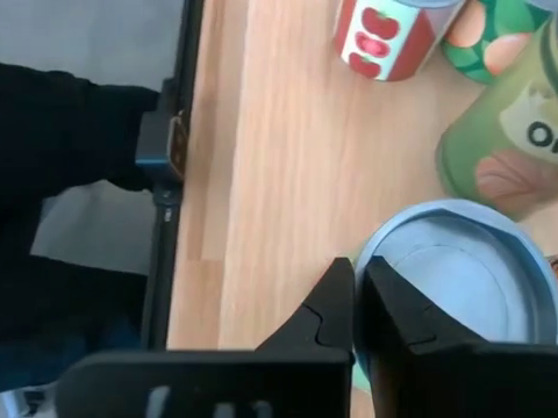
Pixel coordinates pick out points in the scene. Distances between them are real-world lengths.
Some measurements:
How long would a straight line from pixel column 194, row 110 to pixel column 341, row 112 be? ~0.199 m
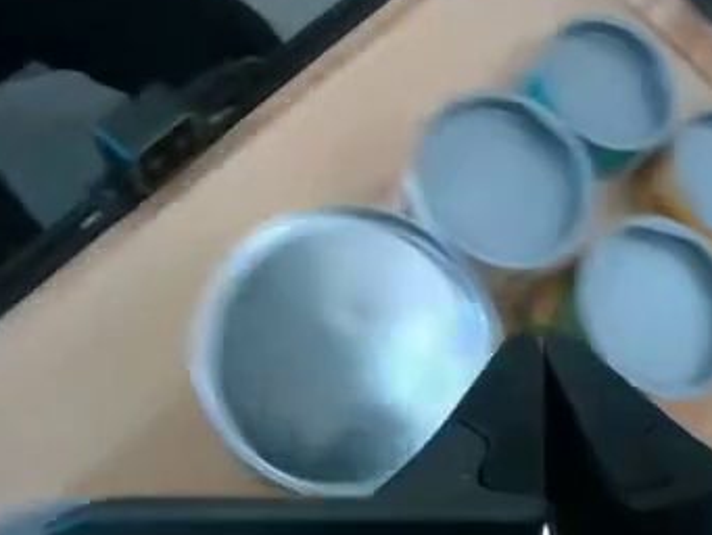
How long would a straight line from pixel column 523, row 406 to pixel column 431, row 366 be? ~0.170 m
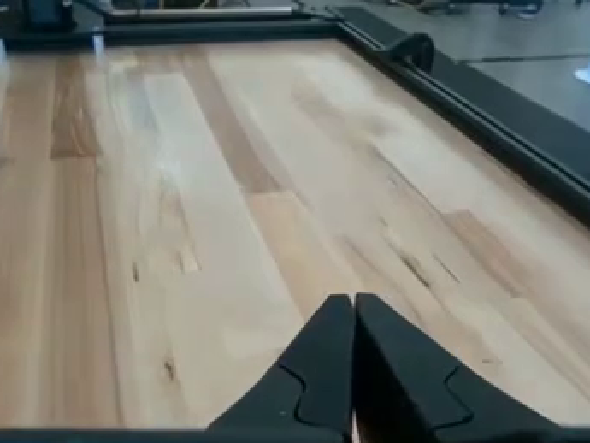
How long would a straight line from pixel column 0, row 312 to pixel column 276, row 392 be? ~0.268 m
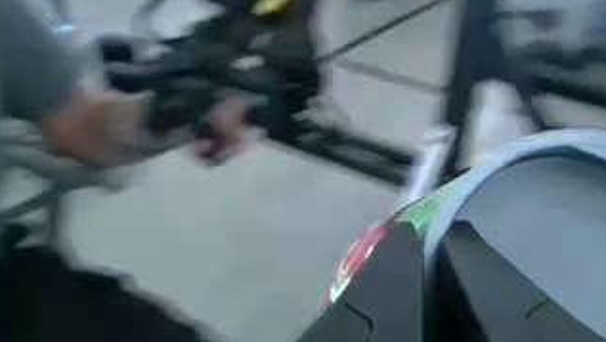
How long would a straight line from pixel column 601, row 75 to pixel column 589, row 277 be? ~1.055 m
